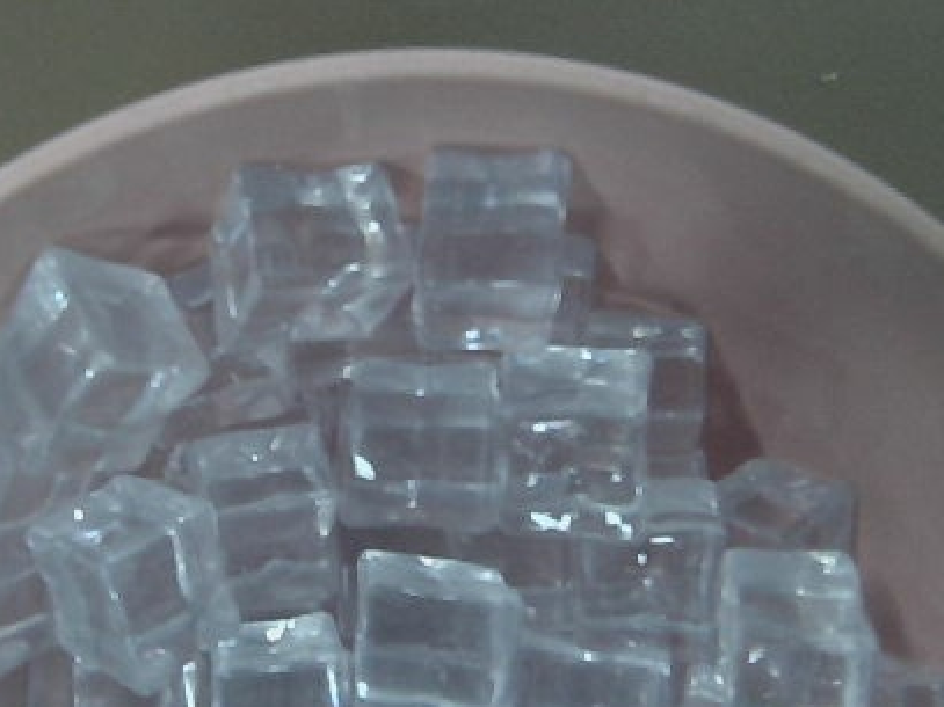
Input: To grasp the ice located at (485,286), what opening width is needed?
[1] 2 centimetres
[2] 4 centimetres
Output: 1
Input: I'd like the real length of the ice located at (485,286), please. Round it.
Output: 3 centimetres
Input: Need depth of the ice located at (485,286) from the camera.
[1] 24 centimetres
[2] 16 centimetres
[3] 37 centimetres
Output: 2
